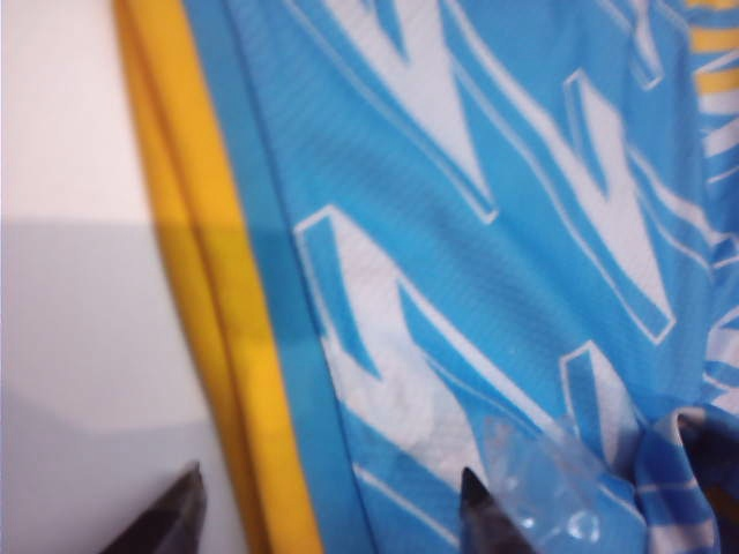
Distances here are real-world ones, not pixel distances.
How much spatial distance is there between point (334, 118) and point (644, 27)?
15.7 centimetres

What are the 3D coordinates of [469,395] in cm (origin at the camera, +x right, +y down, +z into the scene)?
(2.4, 3.2, 14.2)

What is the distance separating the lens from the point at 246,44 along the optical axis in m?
0.12

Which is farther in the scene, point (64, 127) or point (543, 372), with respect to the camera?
point (543, 372)

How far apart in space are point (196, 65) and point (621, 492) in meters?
0.16

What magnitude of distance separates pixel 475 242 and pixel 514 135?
0.04 meters

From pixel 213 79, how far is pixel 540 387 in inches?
4.74

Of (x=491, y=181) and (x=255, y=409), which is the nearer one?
(x=255, y=409)

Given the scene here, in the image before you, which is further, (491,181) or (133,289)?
(491,181)

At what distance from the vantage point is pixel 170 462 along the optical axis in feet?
0.34

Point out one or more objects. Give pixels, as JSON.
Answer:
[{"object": "yellow band", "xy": [213, 289]}]

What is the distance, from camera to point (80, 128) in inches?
4.06

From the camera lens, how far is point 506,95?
0.17 metres

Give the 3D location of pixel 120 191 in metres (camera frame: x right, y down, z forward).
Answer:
(-0.052, -0.017, 0.105)

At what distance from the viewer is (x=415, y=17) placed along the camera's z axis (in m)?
0.15

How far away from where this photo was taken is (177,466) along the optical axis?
103 mm

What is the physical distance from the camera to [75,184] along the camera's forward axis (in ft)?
0.33

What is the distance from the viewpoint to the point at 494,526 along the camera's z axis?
8.0 centimetres
